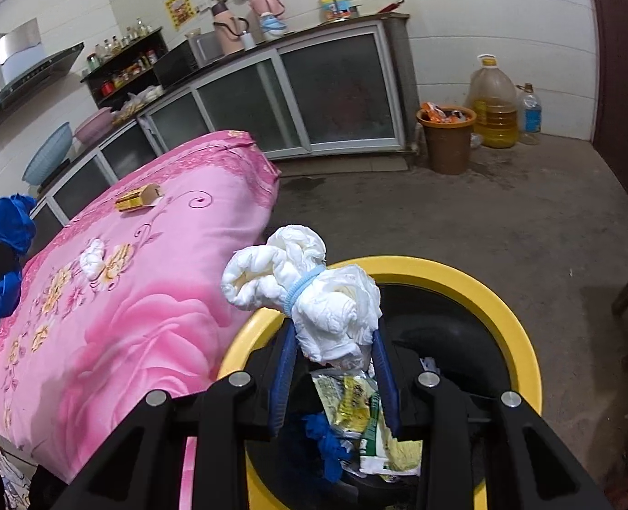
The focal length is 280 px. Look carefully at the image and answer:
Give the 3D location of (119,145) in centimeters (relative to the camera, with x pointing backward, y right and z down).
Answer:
(-155.3, -140.8, -77.5)

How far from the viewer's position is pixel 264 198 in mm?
673

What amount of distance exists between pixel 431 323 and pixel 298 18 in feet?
5.962

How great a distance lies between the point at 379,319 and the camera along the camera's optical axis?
114mm

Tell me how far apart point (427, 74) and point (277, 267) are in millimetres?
1689

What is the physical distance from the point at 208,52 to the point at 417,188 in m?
1.570

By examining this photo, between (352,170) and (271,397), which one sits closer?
(271,397)

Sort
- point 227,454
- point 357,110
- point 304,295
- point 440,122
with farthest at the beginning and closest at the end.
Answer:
point 357,110 → point 440,122 → point 304,295 → point 227,454

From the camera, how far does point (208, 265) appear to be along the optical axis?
12.97 inches

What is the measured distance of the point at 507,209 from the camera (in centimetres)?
89.0

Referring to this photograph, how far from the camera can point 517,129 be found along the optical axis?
3.649 ft

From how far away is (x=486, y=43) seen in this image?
97.1cm

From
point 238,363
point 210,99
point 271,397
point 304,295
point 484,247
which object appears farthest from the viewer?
point 210,99

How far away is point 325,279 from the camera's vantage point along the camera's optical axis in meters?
0.115

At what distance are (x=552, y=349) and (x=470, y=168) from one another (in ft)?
2.989

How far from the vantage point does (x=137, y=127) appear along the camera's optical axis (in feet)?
5.354

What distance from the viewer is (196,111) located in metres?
1.420

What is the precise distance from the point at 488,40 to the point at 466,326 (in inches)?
63.58

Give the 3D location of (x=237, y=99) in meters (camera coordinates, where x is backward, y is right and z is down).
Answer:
(-1.264, -0.411, -0.804)

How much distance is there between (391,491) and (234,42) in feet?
6.655

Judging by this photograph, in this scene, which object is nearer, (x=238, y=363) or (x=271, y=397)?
(x=271, y=397)

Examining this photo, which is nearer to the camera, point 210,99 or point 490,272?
point 490,272

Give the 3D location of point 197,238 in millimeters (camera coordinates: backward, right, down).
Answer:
(-356, -157, -22)
